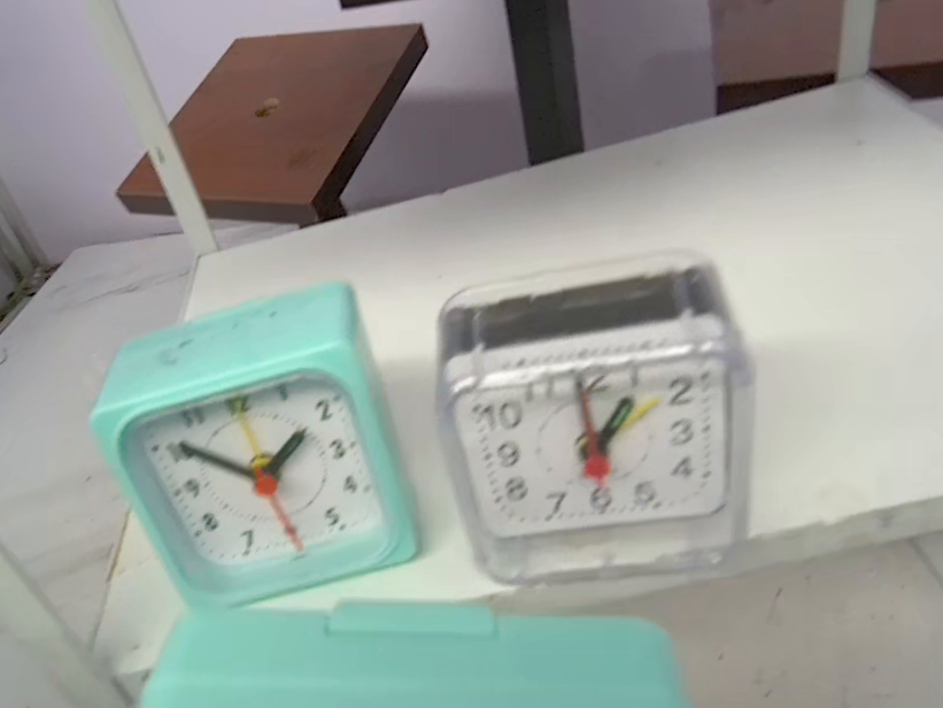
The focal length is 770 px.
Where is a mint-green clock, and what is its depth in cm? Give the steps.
Location: (244, 430)
Endpoints: (123, 490), (386, 415)
Apparent size = sqrt((386 - 123)**2 + (490 - 415)**2) = 273 px
True size ~ 5.9 cm
Depth = focal length * true size / apparent size = 770 * 5.9 / 273 = 16.6 cm
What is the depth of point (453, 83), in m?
0.624
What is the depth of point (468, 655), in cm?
8.3
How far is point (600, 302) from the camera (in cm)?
15.4
